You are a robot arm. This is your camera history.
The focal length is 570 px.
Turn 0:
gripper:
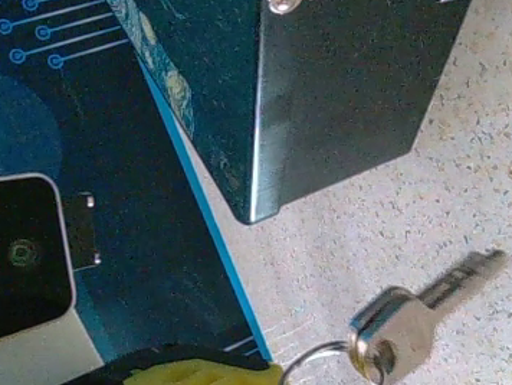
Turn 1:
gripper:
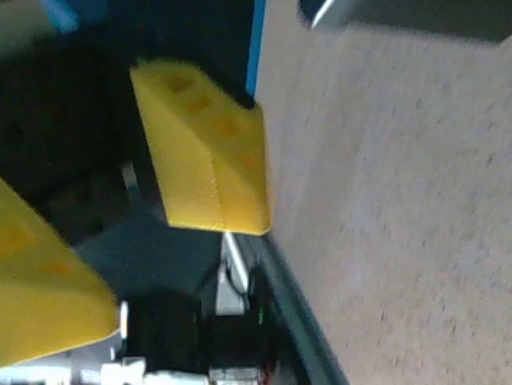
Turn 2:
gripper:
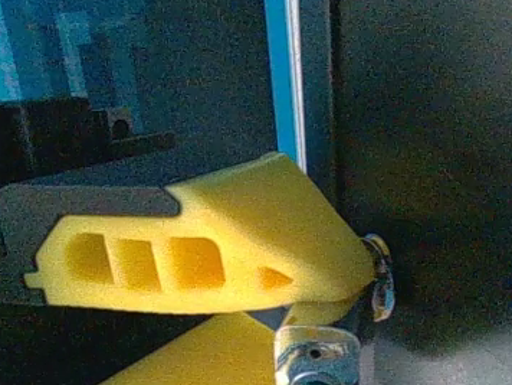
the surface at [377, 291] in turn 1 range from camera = 0.339 m
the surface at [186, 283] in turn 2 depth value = 0.110 m
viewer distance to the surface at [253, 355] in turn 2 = 0.137 m
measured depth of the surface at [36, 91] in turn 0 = 0.734 m
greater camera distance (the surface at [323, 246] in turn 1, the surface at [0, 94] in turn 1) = the surface at [323, 246] in turn 1
